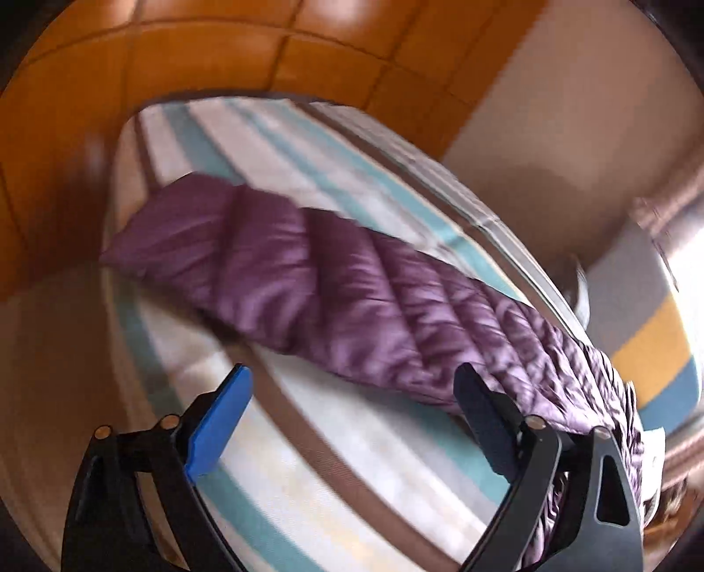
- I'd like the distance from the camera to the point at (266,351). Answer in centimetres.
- 13.4 cm
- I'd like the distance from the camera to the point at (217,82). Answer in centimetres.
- 41.5 cm
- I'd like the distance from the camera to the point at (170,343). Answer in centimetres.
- 11.3 cm
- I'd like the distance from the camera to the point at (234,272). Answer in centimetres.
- 13.0 cm
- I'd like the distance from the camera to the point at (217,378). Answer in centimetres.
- 11.5 cm
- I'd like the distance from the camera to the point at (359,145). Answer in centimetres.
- 39.5 cm
